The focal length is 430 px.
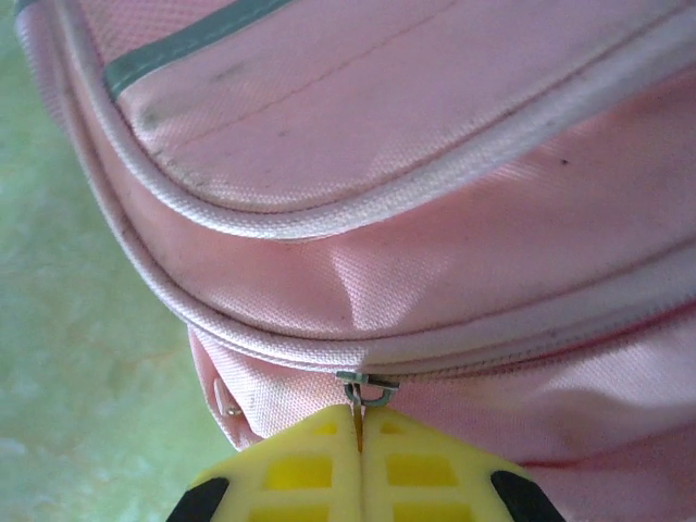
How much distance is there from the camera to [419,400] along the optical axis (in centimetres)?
10.5

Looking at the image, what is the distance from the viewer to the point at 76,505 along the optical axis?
209 mm

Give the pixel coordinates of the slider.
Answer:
(368, 384)

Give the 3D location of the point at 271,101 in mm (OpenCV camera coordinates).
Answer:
(-19, -38, 100)

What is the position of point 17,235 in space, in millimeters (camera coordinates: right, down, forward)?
(-205, -16, 257)

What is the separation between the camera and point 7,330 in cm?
24.5

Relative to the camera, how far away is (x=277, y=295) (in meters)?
0.099

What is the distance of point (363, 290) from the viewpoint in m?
0.094

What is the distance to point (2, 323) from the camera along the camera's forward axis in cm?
24.7

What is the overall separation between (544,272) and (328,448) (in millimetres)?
56

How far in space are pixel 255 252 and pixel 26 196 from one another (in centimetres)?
24.2

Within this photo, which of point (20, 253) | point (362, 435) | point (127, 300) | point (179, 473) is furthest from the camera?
point (20, 253)

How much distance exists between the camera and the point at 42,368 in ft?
0.762

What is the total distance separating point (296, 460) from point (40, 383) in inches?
9.03

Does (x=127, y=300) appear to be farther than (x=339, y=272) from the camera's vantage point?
Yes

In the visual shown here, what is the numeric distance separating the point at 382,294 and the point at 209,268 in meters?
0.045

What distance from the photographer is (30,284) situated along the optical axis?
9.70 inches

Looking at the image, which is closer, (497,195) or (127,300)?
(497,195)
